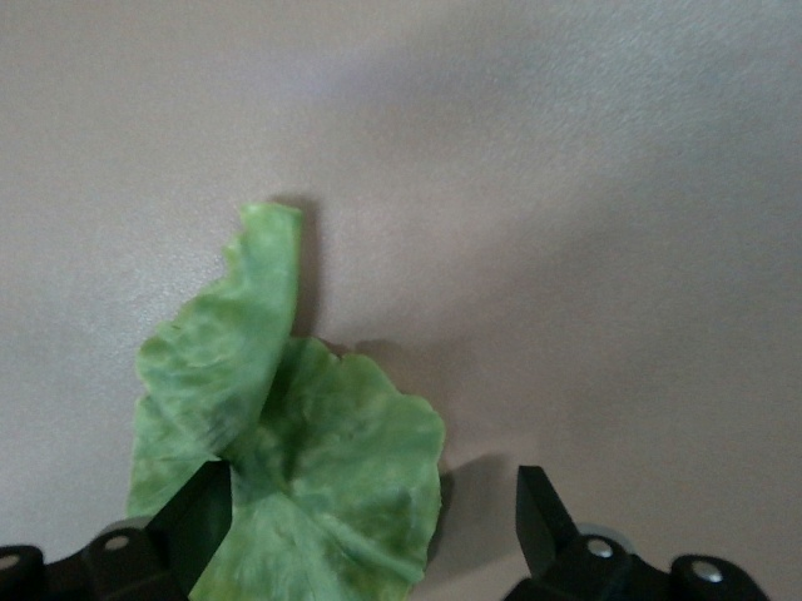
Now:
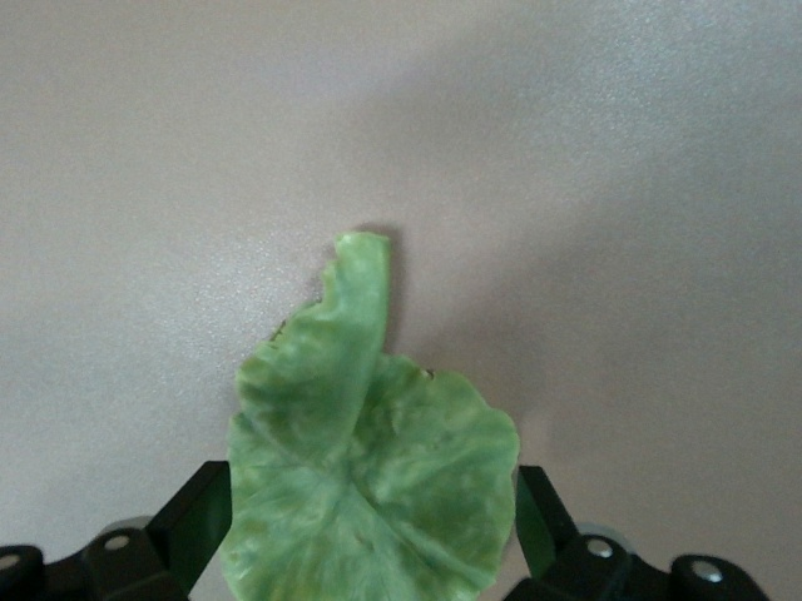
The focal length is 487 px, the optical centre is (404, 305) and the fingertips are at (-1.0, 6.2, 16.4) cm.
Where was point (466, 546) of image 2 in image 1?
[393, 539]
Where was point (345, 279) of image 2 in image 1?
[250, 255]
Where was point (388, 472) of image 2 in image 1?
[303, 462]
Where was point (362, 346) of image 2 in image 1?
[268, 328]
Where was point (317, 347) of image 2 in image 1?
[220, 328]
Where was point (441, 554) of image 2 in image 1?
[367, 547]
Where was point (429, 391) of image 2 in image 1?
[338, 376]
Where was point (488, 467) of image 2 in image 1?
[410, 456]
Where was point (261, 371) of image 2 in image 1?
[162, 352]
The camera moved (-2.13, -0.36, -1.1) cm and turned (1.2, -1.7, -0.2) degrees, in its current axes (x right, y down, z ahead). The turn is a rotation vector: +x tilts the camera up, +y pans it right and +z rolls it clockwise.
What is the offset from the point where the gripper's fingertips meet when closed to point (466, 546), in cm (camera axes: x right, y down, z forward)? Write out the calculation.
Match in image 1: (393, 539)
Lens distortion: small
With the camera's turn undone = (393, 539) rotated by (-1.2, 1.7, 0.2) degrees = (407, 552)
Shift in x = 407 - 466 = -59 px
Pixels from centre = 407 - 404 = 3 px
Depth = (focal length × move right - pixels from centre × move ahead) / shift = (487 × (-2.13) - 3 × (-1.1)) / (-59) = (-1037.31 - (-3.3)) / (-59) = -1034.01 / (-59) = 17.5 cm
Right of the camera = (x - centre x) × depth / focal length = (466 - 404) × 17.5 / 487 = 2.2 cm
Down from the camera = (y - centre y) × depth / focal length = (546 - 305) × 17.5 / 487 = 8.7 cm
From the fingertips = (right, down, depth) - fingertips = (2.2, 8.7, 17.5) - (-1.0, 6.2, 16.4) = (3.2, 2.5, 1.1) cm
If I closed now, would that point be between the fingertips? no
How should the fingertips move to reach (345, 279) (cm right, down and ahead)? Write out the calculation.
Match in image 1: (250, 255)
Lens distortion: small
With the camera's turn undone = (250, 255) rotated by (-1.2, 1.7, 0.2) degrees = (266, 265)
Shift in x = 266 - 345 = -79 px
Pixels from centre = 266 - 404 = -138 px
Depth = (focal length × move right - pixels from centre × move ahead) / shift = (487 × (-2.13) - (-138) × (-1.1)) / (-79) = (-1037.31 - 151.8) / (-79) = -1189.11 / (-79) = 15.1 cm
Right of the camera = (x - centre x) × depth / focal length = (345 - 404) × 15.1 / 487 = -1.8 cm
Down from the camera = (y - centre y) × depth / focal length = (279 - 305) × 15.1 / 487 = -0.8 cm
From the fingertips = (right, down, depth) - fingertips = (-1.8, -0.8, 15.1) - (-1.0, 6.2, 16.4) = (-0.8, -7.0, -1.3) cm
If I closed now, would that point be between the fingertips? no
